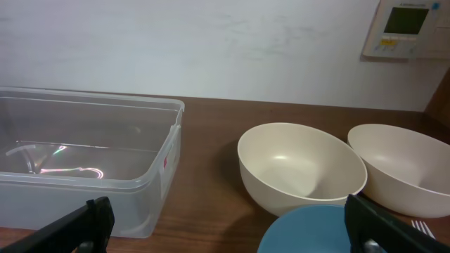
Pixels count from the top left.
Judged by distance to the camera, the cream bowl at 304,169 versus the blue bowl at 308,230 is farther.
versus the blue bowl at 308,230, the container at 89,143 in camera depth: farther
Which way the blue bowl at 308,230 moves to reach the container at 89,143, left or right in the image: left.
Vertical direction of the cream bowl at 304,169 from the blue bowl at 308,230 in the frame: up
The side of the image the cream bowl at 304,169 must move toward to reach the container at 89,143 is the left.
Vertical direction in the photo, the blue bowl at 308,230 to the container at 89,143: up.
